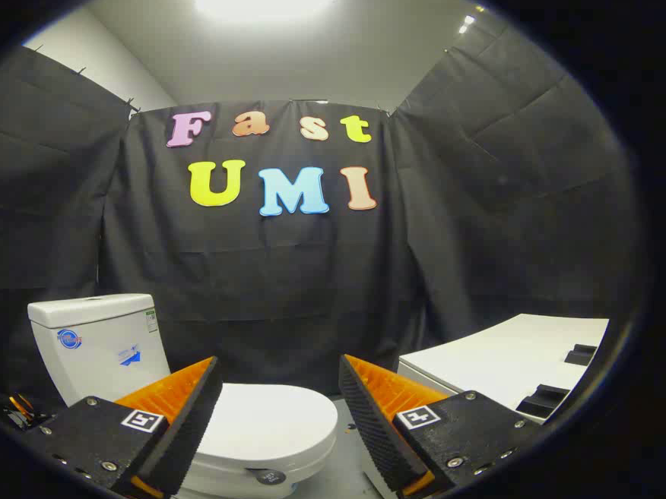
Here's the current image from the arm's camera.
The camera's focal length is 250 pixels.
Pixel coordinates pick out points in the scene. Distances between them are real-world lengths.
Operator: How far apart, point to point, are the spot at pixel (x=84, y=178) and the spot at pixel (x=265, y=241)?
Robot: 111 cm
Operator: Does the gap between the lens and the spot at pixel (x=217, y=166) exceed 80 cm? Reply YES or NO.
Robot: YES
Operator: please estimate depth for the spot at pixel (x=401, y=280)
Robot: 124 cm
